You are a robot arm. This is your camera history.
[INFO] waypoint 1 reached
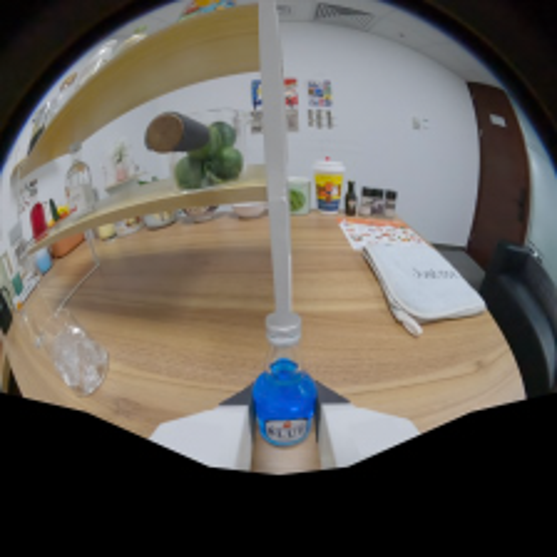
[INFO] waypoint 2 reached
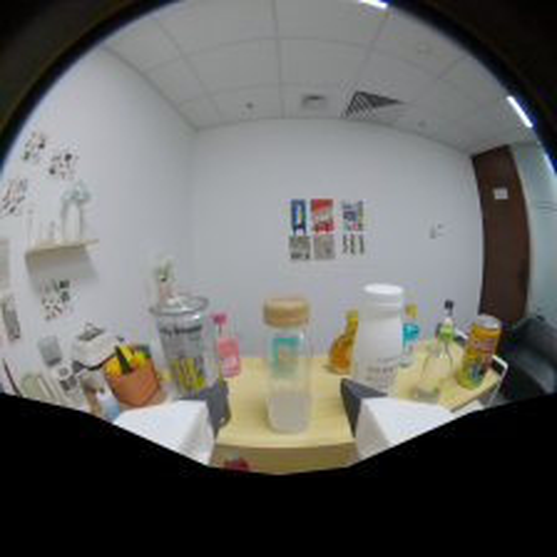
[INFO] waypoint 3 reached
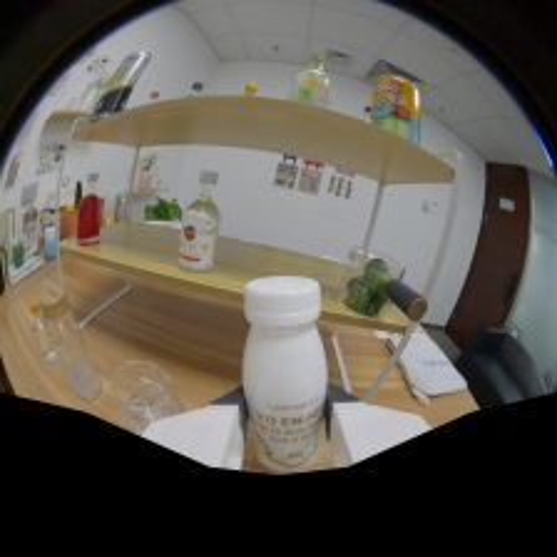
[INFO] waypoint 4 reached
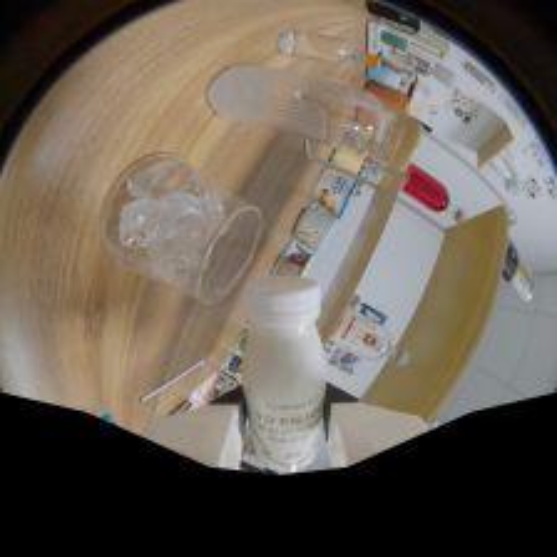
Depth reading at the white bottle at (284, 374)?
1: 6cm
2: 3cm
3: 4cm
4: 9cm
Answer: 4
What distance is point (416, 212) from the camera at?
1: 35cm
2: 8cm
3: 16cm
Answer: 1
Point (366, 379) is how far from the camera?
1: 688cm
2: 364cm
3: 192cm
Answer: 3
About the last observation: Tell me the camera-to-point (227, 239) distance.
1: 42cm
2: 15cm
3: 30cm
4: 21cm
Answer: 2
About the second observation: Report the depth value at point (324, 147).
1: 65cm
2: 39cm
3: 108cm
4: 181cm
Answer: 4
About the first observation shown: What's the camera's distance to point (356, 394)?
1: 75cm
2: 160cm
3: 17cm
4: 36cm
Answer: 3
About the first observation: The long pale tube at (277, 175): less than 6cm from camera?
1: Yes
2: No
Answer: 2
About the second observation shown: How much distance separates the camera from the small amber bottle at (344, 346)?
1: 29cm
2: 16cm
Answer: 1
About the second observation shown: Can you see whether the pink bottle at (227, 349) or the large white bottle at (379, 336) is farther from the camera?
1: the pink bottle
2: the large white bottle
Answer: 1
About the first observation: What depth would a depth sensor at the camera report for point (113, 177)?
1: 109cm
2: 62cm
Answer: 1
